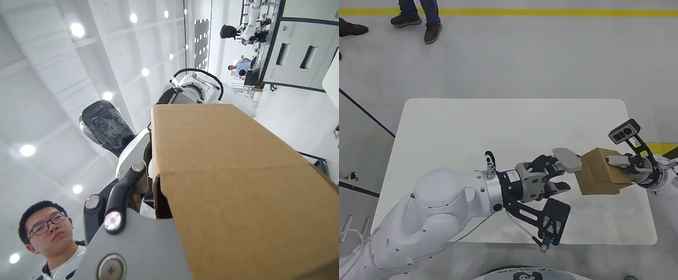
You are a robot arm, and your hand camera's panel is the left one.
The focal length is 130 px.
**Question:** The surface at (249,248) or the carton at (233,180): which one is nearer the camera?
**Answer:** The surface at (249,248) sits closer.

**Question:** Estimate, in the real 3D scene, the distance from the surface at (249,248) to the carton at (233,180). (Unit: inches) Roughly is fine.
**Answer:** Best guess: 1 in.

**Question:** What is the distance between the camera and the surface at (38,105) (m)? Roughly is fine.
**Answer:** About 2.39 m.

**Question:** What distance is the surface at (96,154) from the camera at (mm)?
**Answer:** Roughly 3498 mm.

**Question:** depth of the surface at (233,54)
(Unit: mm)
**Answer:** It's about 4916 mm away.

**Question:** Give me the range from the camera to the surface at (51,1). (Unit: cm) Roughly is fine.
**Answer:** Maybe 217 cm.

